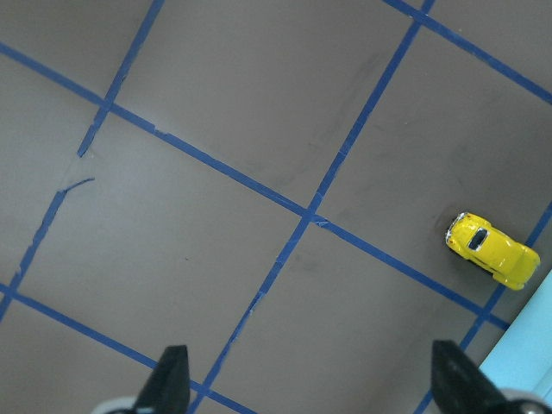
[request] distance camera the spot at [402, 101]
[reply] 43.2 cm.
[request] does the spot at [516, 197] exceed 80 cm in distance from the camera
[reply] No.
[request] how far is the spot at [287, 300] from the spot at [166, 191] in real life
[reply] 18.4 cm.
[request] the depth at the spot at [380, 72]?
[reply] 42.7 cm.
[request] depth of the spot at [287, 300]
[reply] 46.1 cm.
[request] So how far away from us is the spot at [35, 192] in this picture?
[reply] 43.6 cm.
